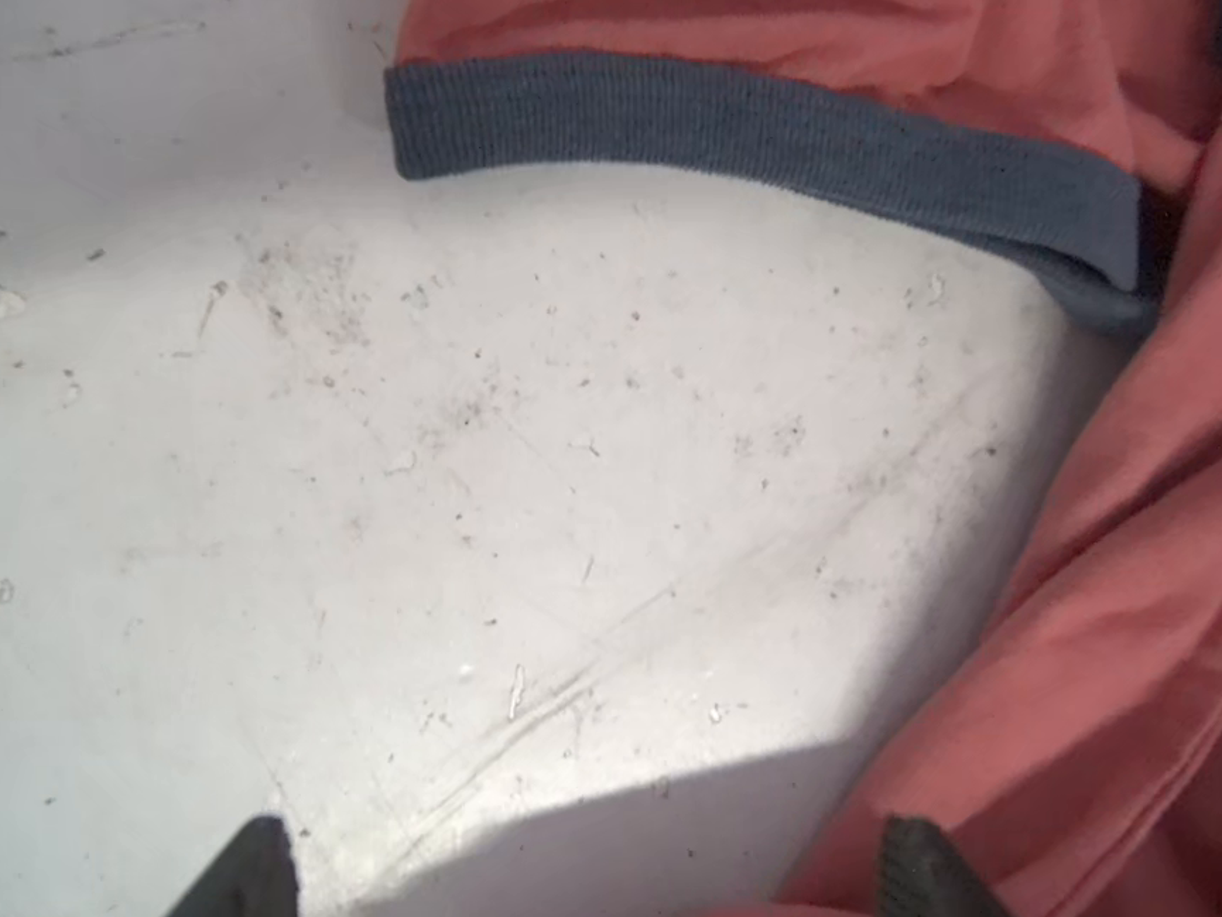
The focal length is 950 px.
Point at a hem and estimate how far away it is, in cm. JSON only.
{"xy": [1041, 202], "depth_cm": 18.1}
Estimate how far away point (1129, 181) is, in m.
0.19
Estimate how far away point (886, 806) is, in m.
0.20
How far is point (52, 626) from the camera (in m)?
0.16
